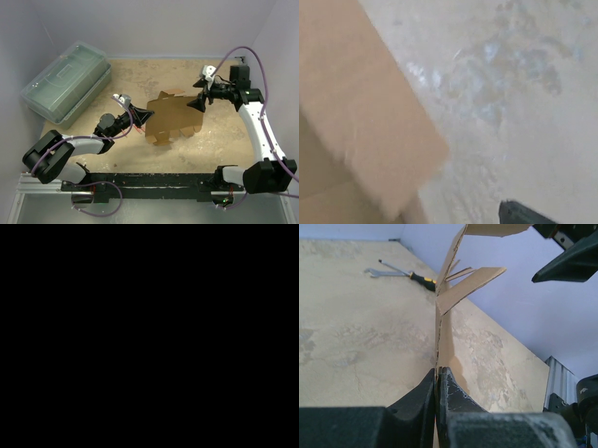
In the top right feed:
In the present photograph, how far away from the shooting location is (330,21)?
152mm

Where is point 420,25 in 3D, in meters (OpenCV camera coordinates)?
(-0.033, -0.097, 0.480)

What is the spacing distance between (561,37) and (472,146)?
18.1 cm

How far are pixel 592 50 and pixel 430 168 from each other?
40.4 cm

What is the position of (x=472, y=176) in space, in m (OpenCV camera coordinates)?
(0.022, 0.065, 0.428)

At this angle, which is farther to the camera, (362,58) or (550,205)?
(550,205)

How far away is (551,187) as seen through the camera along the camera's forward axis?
44.5 centimetres

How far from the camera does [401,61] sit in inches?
18.03

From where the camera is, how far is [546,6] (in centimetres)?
53.3

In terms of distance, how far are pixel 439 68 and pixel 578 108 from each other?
0.524 ft

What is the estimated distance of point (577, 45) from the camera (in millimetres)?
521

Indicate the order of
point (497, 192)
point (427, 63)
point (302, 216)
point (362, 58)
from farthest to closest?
point (427, 63)
point (497, 192)
point (302, 216)
point (362, 58)

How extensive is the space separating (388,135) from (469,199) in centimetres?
27.2

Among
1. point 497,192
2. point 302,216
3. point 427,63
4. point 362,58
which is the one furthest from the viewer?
point 427,63

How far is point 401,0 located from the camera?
487 mm

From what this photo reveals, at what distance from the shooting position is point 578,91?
0.50 metres

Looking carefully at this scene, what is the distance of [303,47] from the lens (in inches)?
5.57

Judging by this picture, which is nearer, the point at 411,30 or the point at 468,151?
the point at 468,151

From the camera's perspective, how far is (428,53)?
18.48 inches

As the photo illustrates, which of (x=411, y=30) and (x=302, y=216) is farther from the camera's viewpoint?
(x=411, y=30)

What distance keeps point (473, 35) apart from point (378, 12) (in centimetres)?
11.0

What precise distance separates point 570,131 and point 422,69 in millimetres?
172

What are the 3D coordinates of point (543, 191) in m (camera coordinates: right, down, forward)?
(0.093, 0.080, 0.441)
